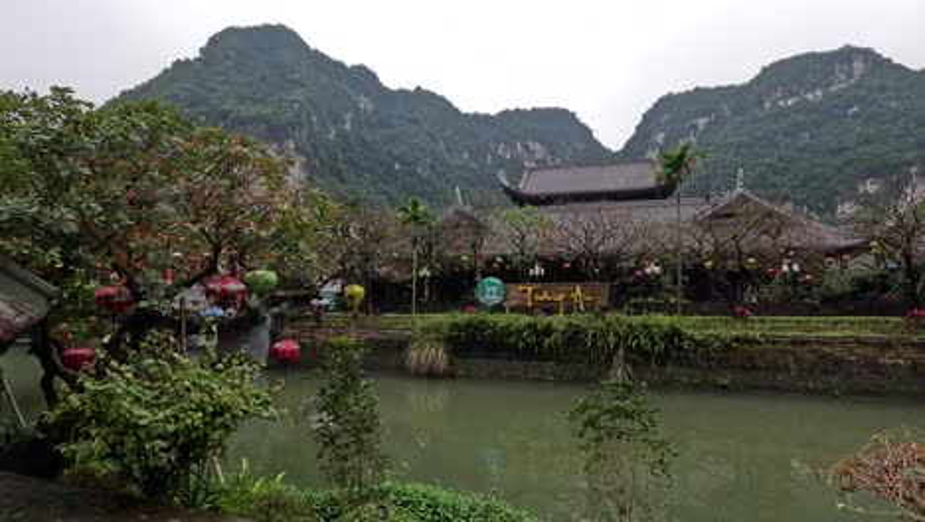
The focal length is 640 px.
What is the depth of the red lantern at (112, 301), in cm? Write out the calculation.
Opposite edges: (95, 299), (133, 300)
True span: about 26.5 cm
Apparent span = sqrt((133 - 95)^2 + (300 - 299)^2) = 38 px
Distance = focal length * true span / apparent span = 640 * 26.5 / 38 = 446.3 cm
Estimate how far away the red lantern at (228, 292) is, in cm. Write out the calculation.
Opposite edges: (207, 289), (246, 289)
True span: about 27.5 cm
Apparent span = 246 - 207 = 39 px
Distance = focal length * true span / apparent span = 640 * 27.5 / 39 = 451.3 cm
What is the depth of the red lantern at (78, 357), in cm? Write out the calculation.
Opposite edges: (60, 358), (96, 358)
True span: about 25.0 cm
Apparent span = 96 - 60 = 36 px
Distance = focal length * true span / apparent span = 640 * 25.0 / 36 = 444.4 cm
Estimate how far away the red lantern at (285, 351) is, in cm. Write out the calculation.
Opposite edges: (270, 351), (301, 351)
True span: about 22.0 cm
Apparent span = 301 - 270 = 31 px
Distance = focal length * true span / apparent span = 640 * 22.0 / 31 = 454.2 cm
